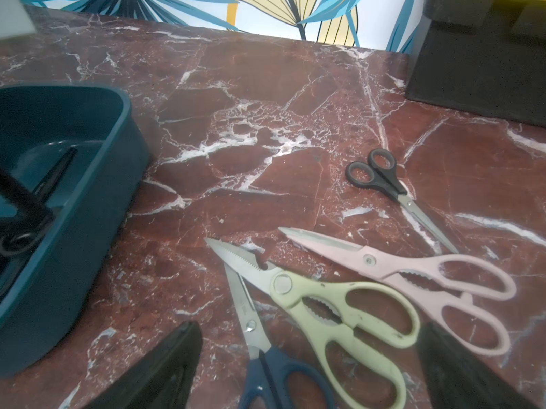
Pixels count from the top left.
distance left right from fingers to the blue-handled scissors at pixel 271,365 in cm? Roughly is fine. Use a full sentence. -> With respect to the gripper tips, the lateral displacement of the blue-handled scissors at pixel 271,365 is 3 cm left.
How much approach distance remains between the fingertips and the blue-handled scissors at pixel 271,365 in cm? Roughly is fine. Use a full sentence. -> The fingertips would draw level with the blue-handled scissors at pixel 271,365 after a forward move of 4 cm.
